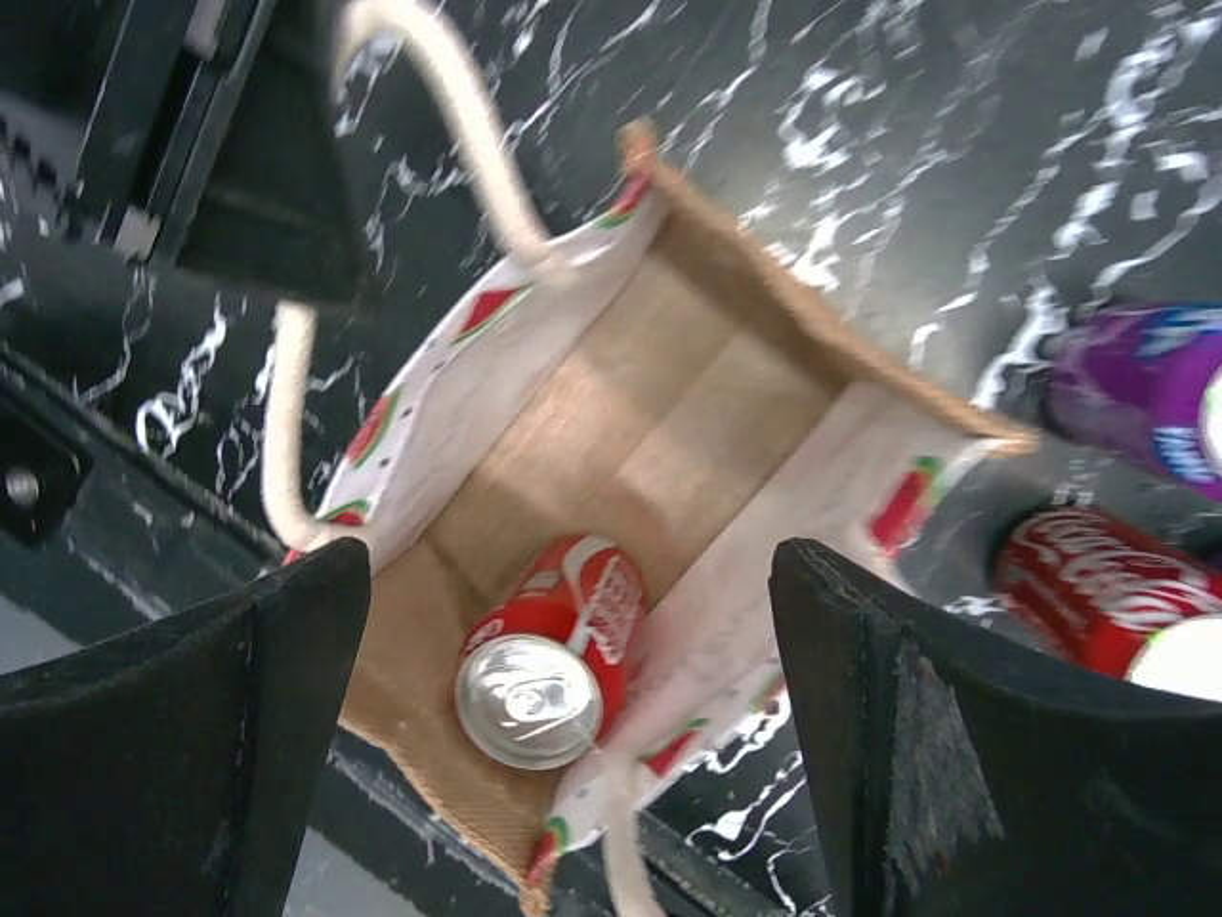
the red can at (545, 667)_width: 59 millimeters
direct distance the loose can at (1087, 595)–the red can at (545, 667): 199 millimeters
